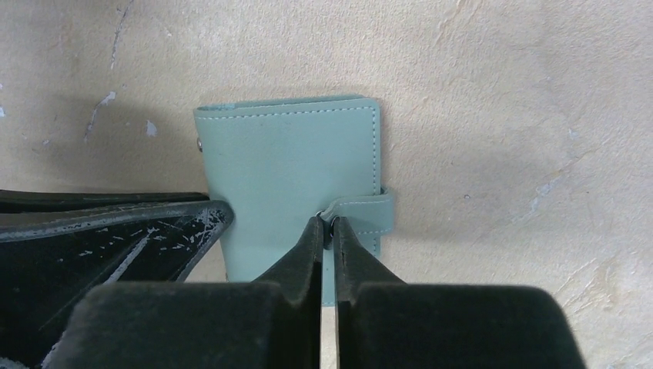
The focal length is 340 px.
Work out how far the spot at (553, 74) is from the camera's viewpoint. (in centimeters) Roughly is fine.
Its depth is about 14 centimeters.
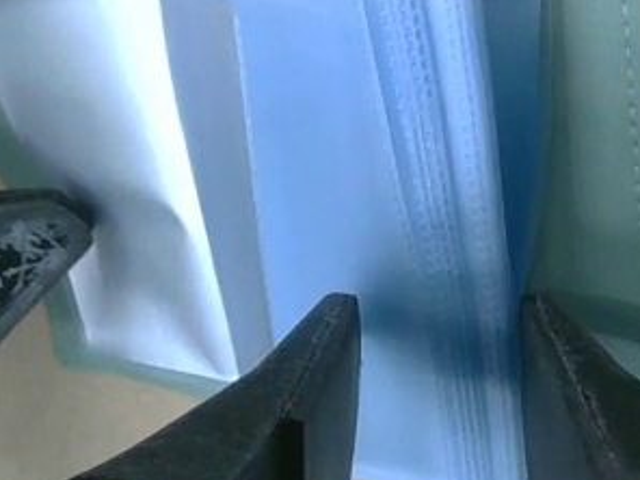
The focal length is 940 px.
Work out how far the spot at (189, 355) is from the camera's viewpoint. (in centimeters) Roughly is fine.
Its depth is about 21 centimeters.
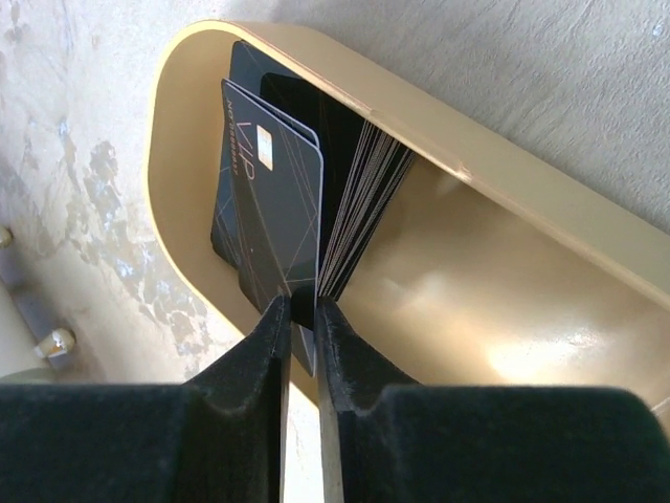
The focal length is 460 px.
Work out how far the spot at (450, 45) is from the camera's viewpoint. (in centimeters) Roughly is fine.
Its depth is about 13 centimeters.
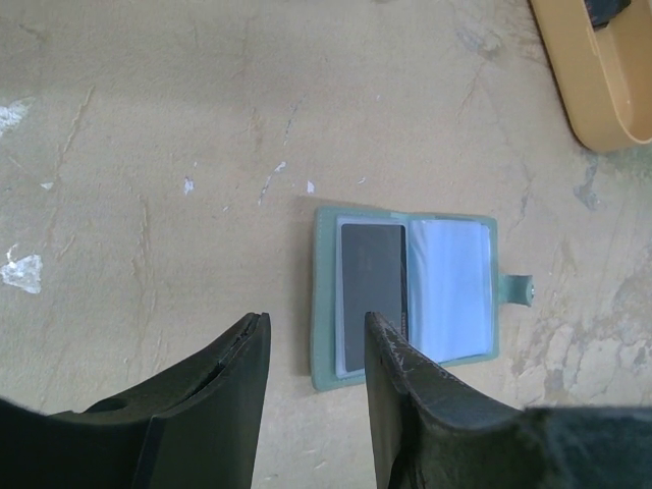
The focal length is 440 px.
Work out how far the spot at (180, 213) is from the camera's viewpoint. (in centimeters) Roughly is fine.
Its depth is about 23 centimeters.
